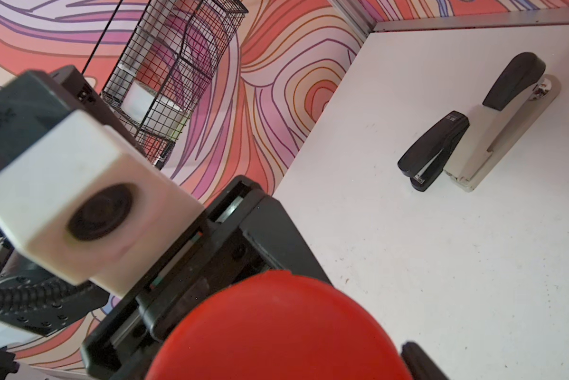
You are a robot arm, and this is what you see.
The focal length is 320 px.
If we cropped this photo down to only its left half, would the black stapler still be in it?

No.

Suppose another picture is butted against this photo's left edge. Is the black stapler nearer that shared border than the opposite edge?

No.

